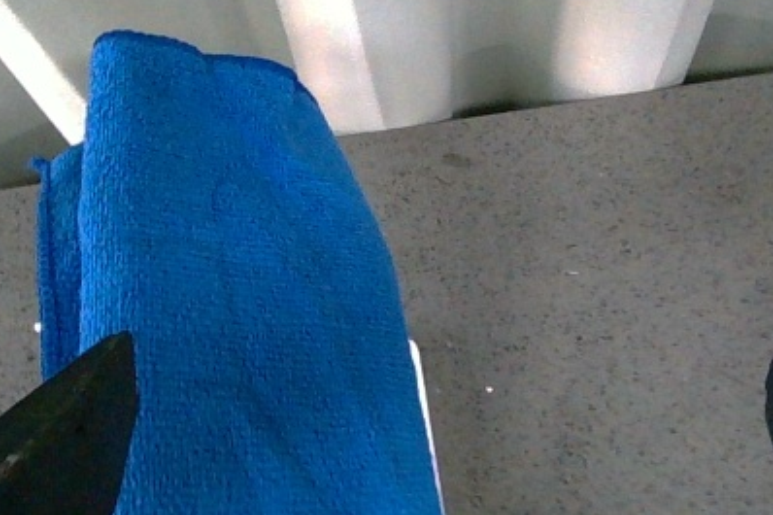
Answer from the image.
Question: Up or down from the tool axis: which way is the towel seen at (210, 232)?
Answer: down

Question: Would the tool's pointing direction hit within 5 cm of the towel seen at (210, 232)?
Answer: nope

